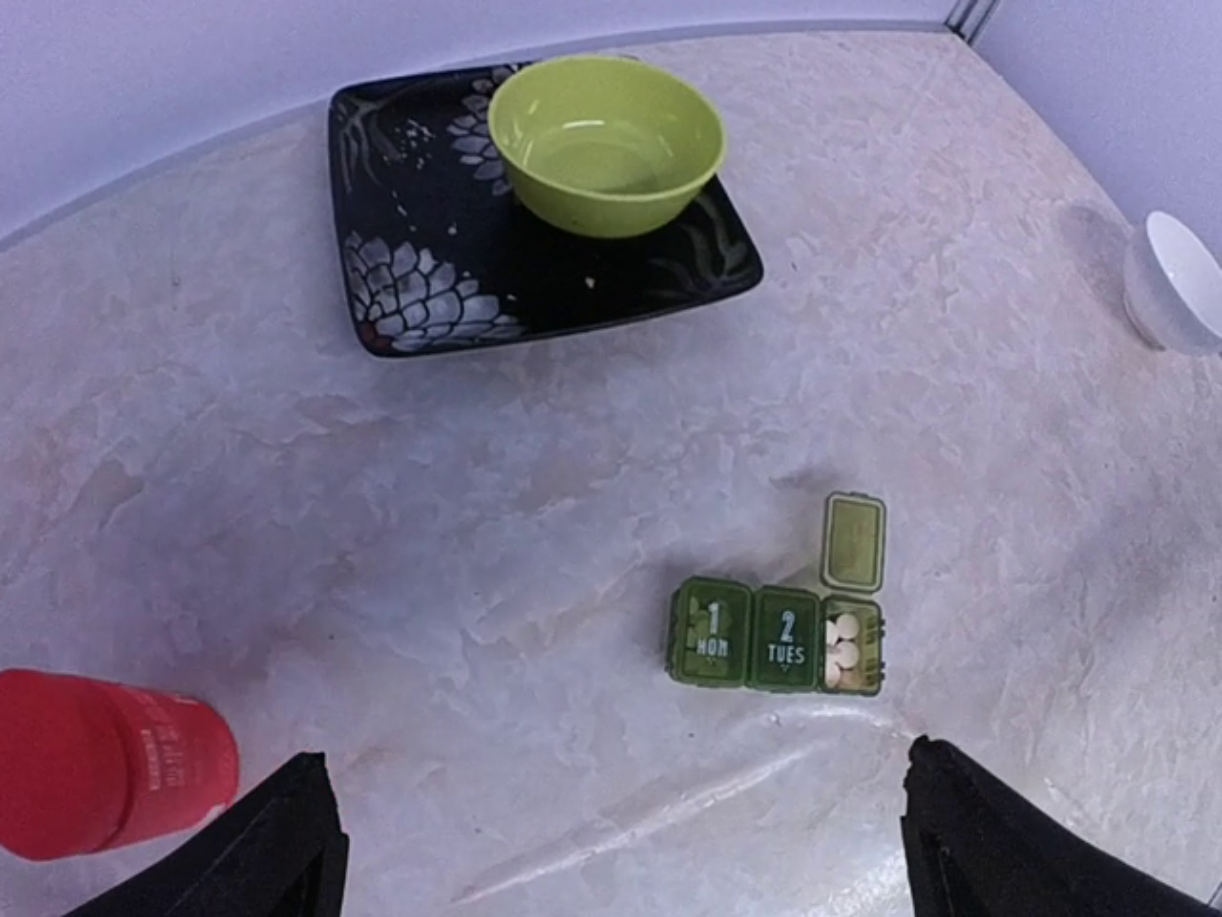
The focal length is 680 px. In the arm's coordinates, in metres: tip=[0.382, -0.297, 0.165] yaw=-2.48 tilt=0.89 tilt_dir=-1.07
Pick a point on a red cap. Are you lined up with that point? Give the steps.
Red cap: at (62, 749)
Spot straight below the gripper: (542, 764)
Offset right in the picture: about -0.126 m
Offset up in the picture: about -0.007 m, after correcting for the viewing angle (in raw pixels, the point is above the landing spot)
Picture right, in the arm's axes = (cos(yaw), sin(yaw)) = (cos(-2.48), sin(-2.48)) = (-0.789, -0.614)
Picture up, in the arm's axes = (-sin(yaw), cos(yaw)) = (0.614, -0.789)
Move = offset right * picture right + offset up * picture up = -0.126 * (-0.789, -0.614) + (-0.007) * (0.614, -0.789) = (0.095, 0.083) m
New position = tip + move = (0.382, -0.297) + (0.095, 0.083) = (0.477, -0.214) m
Distance to move = sqrt(0.095^2 + 0.083^2) = 0.126 m
Lined up (within 0.02 m)? 0.126 >= 0.02, so no
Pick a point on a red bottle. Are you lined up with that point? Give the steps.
Red bottle: at (107, 765)
Spot straight below the gripper: (542, 764)
Offset right in the picture: about -0.122 m
Offset up in the picture: about -0.010 m
Picture right, in the arm's axes = (cos(yaw), sin(yaw)) = (cos(-2.48), sin(-2.48)) = (-0.789, -0.614)
Picture up, in the arm's axes = (-sin(yaw), cos(yaw)) = (0.614, -0.789)
Move = offset right * picture right + offset up * picture up = -0.122 * (-0.789, -0.614) + (-0.010) * (0.614, -0.789) = (0.090, 0.083) m
New position = tip + move = (0.382, -0.297) + (0.090, 0.083) = (0.472, -0.214) m
Distance to move = sqrt(0.090^2 + 0.083^2) = 0.122 m
Lined up (within 0.02 m)? 0.122 >= 0.02, so no
